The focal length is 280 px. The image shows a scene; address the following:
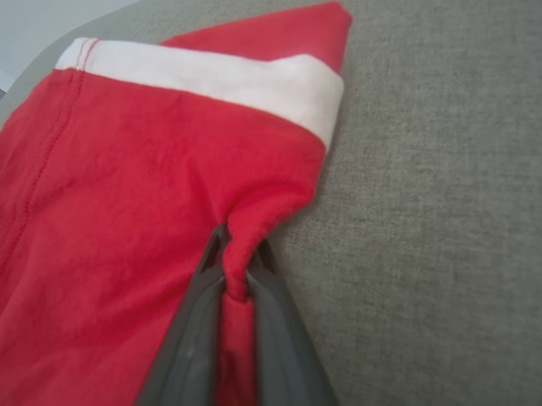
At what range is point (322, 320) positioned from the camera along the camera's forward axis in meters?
0.080

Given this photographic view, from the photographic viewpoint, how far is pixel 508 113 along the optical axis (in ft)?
0.297

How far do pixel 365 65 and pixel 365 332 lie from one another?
0.322 ft

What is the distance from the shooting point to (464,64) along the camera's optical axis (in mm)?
103

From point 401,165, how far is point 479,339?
5.1cm

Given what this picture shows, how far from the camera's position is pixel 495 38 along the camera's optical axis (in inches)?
4.13

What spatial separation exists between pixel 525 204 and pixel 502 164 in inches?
0.51

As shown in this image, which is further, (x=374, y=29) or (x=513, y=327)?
(x=374, y=29)

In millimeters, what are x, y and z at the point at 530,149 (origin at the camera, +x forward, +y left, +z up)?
(84, -75, 16)

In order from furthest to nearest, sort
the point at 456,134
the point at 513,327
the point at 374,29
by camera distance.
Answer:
the point at 374,29, the point at 456,134, the point at 513,327

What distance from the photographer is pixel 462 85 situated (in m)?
0.099

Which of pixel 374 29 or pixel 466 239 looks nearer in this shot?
pixel 466 239

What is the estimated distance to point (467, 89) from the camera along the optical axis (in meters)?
0.098

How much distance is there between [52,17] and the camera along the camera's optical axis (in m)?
0.459

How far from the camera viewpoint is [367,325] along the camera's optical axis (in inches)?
2.99

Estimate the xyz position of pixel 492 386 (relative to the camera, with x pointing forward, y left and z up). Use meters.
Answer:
(0.065, -0.051, -0.042)

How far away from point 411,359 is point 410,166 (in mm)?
54
